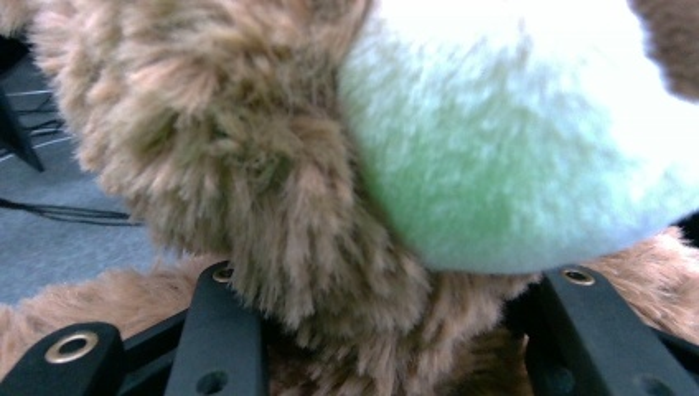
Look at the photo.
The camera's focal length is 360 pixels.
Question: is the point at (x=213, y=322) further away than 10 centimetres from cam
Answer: no

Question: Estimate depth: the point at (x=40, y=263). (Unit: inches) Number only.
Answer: 46

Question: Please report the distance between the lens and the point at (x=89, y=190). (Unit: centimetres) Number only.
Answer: 143

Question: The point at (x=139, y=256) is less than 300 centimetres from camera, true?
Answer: yes

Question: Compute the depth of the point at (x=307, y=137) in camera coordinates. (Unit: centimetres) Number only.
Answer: 6

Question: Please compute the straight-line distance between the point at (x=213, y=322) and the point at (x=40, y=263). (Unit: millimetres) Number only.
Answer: 1492

